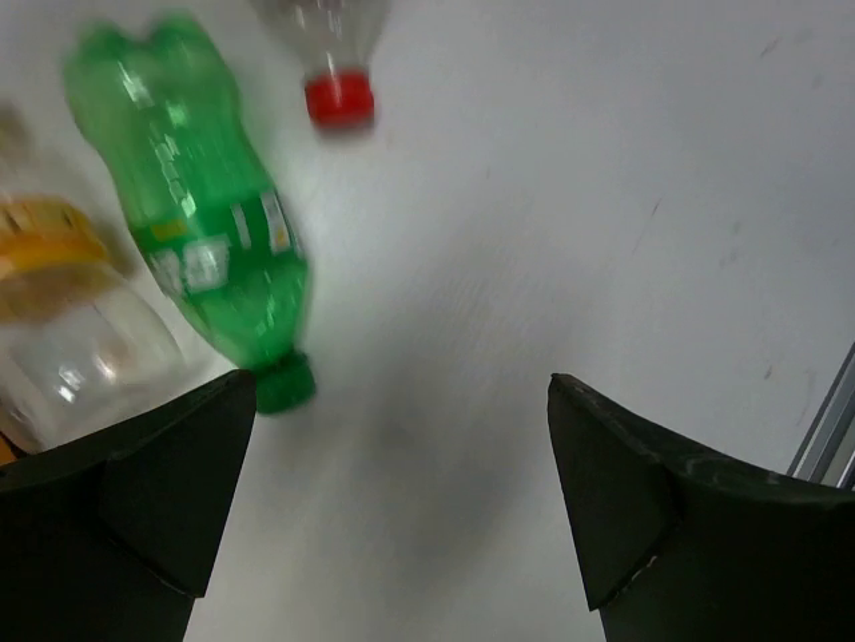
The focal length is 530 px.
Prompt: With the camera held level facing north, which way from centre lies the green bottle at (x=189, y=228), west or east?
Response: West

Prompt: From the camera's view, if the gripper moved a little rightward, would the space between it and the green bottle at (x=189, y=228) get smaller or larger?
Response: Larger

